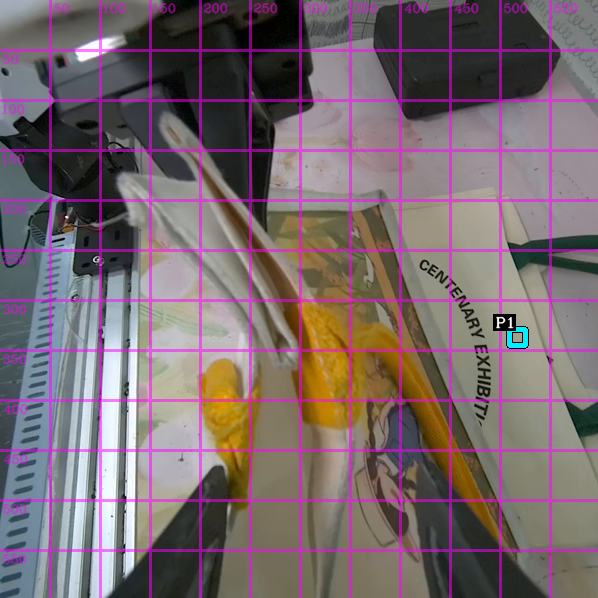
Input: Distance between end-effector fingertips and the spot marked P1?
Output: 36.0 cm
